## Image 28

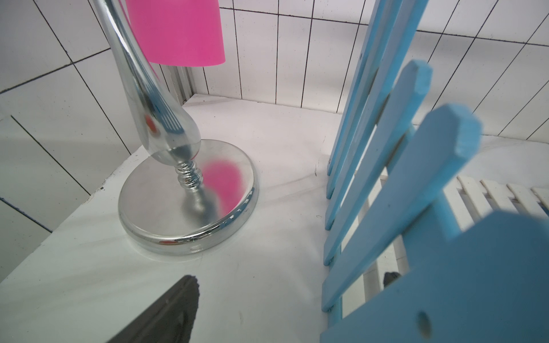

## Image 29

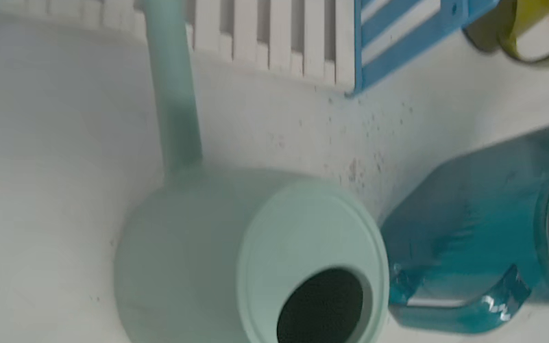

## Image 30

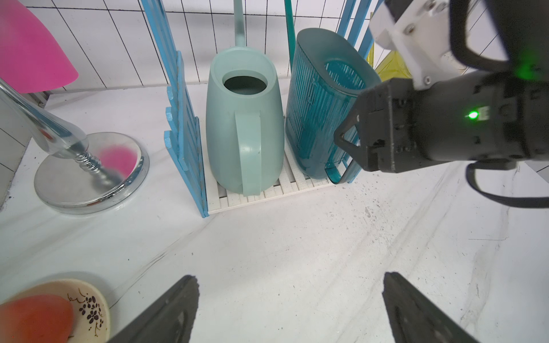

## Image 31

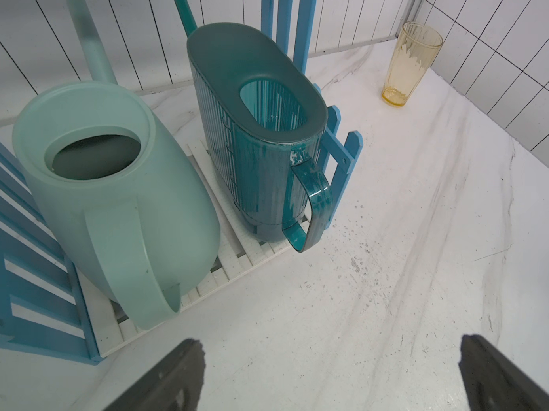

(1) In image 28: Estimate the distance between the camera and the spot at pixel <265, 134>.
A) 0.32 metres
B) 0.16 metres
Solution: A
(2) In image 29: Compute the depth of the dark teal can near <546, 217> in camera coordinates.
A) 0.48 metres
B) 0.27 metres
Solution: B
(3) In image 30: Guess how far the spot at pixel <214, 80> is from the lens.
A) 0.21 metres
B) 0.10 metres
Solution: A
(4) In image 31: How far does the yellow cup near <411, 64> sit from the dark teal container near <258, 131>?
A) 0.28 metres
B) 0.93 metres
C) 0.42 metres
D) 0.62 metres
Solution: C
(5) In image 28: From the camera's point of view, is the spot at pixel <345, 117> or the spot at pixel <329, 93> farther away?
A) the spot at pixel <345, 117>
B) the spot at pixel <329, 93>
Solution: B
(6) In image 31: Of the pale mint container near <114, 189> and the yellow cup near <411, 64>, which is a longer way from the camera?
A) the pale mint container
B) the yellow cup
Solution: B
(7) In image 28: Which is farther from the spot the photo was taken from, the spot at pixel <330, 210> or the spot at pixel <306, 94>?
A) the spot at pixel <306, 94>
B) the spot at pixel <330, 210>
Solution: A
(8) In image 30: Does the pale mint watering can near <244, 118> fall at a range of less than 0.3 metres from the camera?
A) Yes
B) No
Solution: A
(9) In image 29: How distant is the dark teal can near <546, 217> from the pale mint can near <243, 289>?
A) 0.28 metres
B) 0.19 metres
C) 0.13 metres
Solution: B
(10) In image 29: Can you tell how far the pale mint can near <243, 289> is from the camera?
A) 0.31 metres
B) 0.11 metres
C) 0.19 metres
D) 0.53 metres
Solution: C
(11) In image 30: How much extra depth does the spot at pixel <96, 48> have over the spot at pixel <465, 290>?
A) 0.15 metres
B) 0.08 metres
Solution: B
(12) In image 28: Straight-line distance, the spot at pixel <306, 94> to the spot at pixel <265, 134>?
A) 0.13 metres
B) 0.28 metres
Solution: A
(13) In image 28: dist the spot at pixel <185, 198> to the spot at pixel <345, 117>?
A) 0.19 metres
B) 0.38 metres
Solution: A
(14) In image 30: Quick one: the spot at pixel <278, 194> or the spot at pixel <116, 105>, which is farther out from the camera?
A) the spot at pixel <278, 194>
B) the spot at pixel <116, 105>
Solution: B
